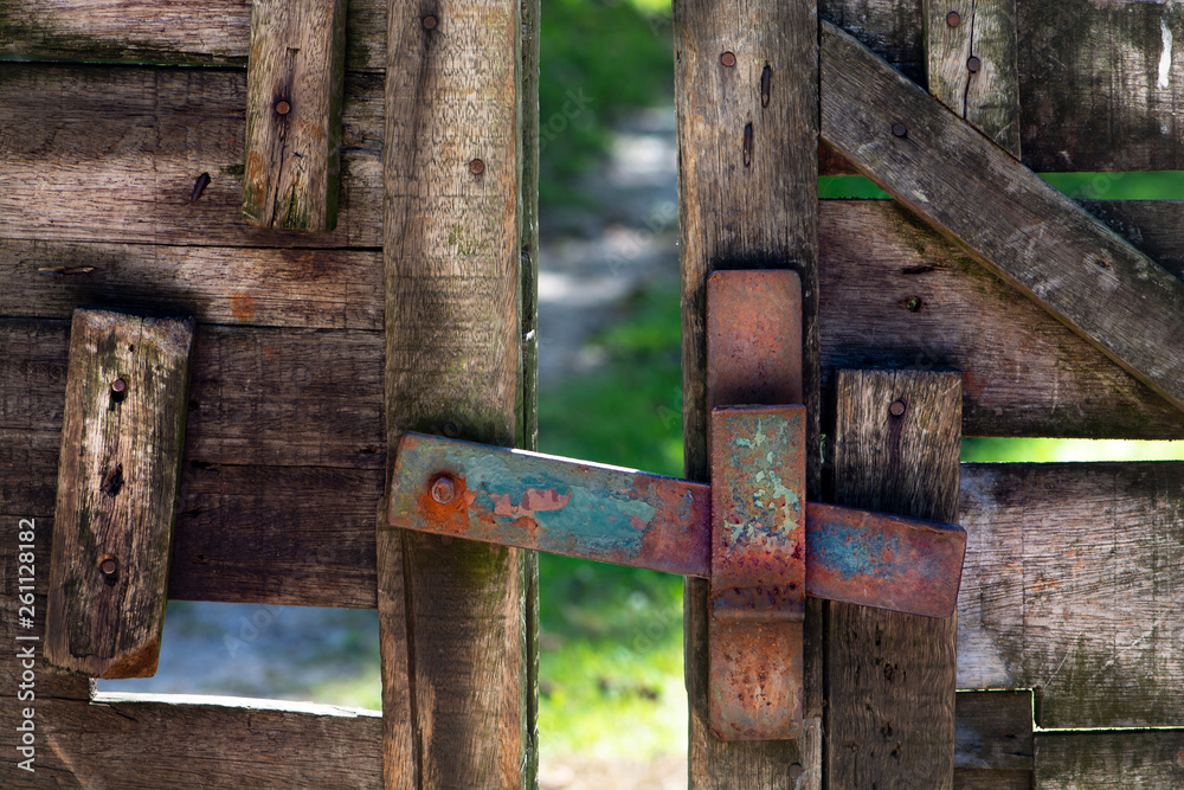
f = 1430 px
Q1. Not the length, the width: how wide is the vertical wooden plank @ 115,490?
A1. It measures about 80 millimeters.

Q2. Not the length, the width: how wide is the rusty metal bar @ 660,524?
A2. It measures about 55 millimeters.

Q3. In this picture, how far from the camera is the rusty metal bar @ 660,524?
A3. Around 917 millimeters.

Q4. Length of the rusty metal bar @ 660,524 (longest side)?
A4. close to 367 millimeters

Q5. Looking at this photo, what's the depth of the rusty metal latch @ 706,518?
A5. I'd estimate 917 millimeters.

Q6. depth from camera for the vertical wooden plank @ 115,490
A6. Estimated at 974 millimeters.

